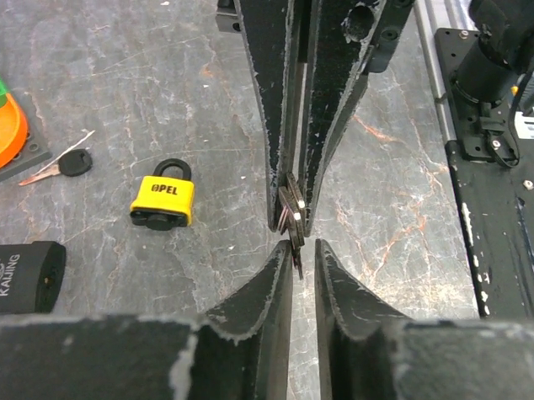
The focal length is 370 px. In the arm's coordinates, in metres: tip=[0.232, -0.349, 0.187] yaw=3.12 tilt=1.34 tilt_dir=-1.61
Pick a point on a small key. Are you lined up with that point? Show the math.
Small key: pixel (72, 164)
Going straight down, the gripper lands at: (292, 318)
Error right in the image ≈ -0.207 m
Error up in the image ≈ 0.135 m
Image right, in the arm's axes = (cos(yaw), sin(yaw)) = (cos(3.12), sin(3.12)) = (-1.000, 0.022)
Image up, in the arm's axes = (-sin(yaw), cos(yaw)) = (-0.022, -1.000)
Move = error right × image right + error up × image up = -0.207 × (-1.000, 0.022) + 0.135 × (-0.022, -1.000) = (0.204, -0.140) m
New position = tip + move = (0.232, -0.349) + (0.204, -0.140) = (0.436, -0.489) m
Distance to move = √(0.204² + (-0.140)²) = 0.247 m
Lined up (within 0.02 m)? 0.247 ≥ 0.02, so no
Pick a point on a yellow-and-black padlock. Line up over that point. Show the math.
Yellow-and-black padlock: pixel (162, 204)
Going straight down, the gripper lands at: (292, 318)
Error right in the image ≈ -0.112 m
Error up in the image ≈ 0.087 m
Image right, in the arm's axes = (cos(yaw), sin(yaw)) = (cos(3.12), sin(3.12)) = (-1.000, 0.022)
Image up, in the arm's axes = (-sin(yaw), cos(yaw)) = (-0.022, -1.000)
Move = error right × image right + error up × image up = -0.112 × (-1.000, 0.022) + 0.087 × (-0.022, -1.000) = (0.110, -0.089) m
New position = tip + move = (0.232, -0.349) + (0.110, -0.089) = (0.342, -0.438) m
Distance to move = √(0.110² + (-0.089)²) = 0.141 m
Lined up to begin with (within 0.02 m)? 0.141 ≥ 0.02, so no
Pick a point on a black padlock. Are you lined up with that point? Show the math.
Black padlock: pixel (20, 274)
Going straight down, the gripper lands at: (292, 318)
Error right in the image ≈ -0.206 m
Error up in the image ≈ 0.025 m
Image right, in the arm's axes = (cos(yaw), sin(yaw)) = (cos(3.12), sin(3.12)) = (-1.000, 0.022)
Image up, in the arm's axes = (-sin(yaw), cos(yaw)) = (-0.022, -1.000)
Move = error right × image right + error up × image up = -0.206 × (-1.000, 0.022) + 0.025 × (-0.022, -1.000) = (0.205, -0.030) m
New position = tip + move = (0.232, -0.349) + (0.205, -0.030) = (0.437, -0.379) m
Distance to move = √(0.205² + (-0.030)²) = 0.207 m
Lined up (within 0.02 m)? 0.207 ≥ 0.02, so no
